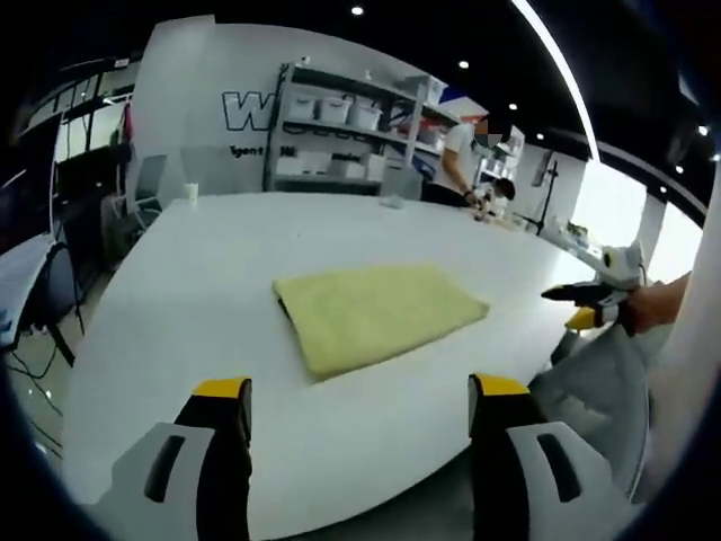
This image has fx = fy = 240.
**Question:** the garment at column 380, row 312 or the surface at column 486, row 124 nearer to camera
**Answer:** The garment at column 380, row 312

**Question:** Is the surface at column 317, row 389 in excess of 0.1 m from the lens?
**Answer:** Yes

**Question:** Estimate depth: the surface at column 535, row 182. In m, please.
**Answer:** About 1.741 m

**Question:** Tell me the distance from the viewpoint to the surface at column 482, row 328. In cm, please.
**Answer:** About 39.3 cm

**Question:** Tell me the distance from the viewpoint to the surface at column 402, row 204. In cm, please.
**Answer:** About 117.4 cm

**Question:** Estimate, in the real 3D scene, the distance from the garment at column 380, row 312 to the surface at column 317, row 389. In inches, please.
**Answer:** About 7.0 in

